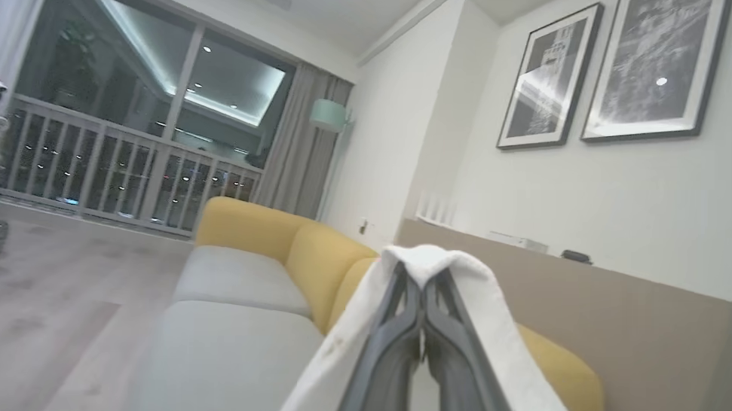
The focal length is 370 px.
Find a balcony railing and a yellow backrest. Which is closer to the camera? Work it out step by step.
Balcony railing: at (84, 168), depth ≈ 290.6 cm
Yellow backrest: at (325, 252), depth ≈ 190.5 cm
Compare the depths: 190.5 < 290.6
Closer to the camera: yellow backrest
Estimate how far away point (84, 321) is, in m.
1.572
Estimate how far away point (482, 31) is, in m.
2.081
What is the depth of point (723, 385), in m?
0.674
